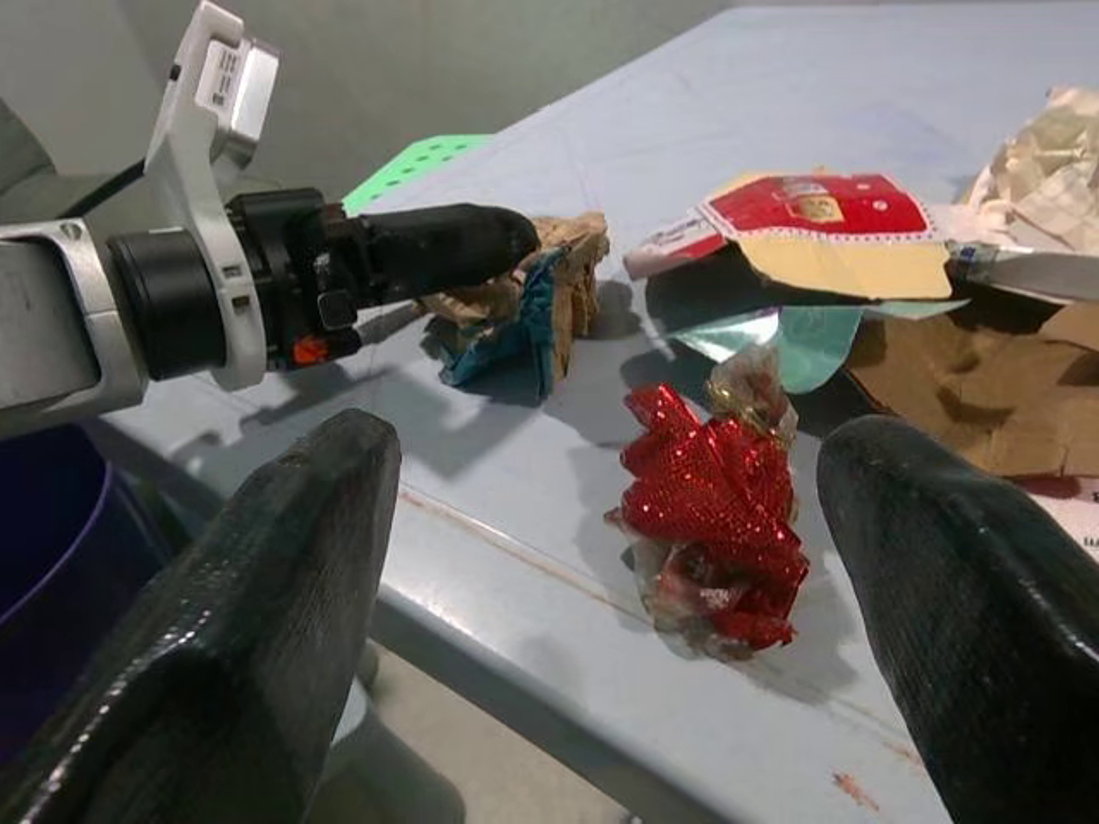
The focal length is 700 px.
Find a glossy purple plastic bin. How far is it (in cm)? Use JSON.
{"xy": [81, 548], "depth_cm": 45.4}
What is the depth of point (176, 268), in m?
0.204
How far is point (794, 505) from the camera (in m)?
0.170
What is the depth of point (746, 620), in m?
0.162
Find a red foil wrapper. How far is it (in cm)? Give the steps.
Pixel: (711, 493)
Opposite edges: (637, 532), (792, 500)
Size in pixels = √((792 − 637)² + (532 − 500)²) = 158 px
Real size ≈ 3.9 cm
Depth = focal length × real size ÷ size in pixels = 700 × 3.9 ÷ 158 = 17.3 cm
